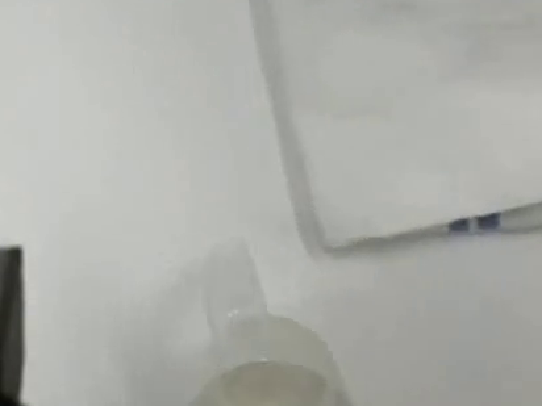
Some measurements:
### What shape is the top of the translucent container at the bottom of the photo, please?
Rounded

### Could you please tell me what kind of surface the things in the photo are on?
A plain white surface

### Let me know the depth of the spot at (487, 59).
about 47.9 centimeters

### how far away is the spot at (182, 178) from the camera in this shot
about 51.1 centimeters

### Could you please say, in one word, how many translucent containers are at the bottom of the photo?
One

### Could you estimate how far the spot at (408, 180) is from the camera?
about 49.1 centimeters

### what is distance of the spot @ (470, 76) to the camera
about 48.2 centimeters

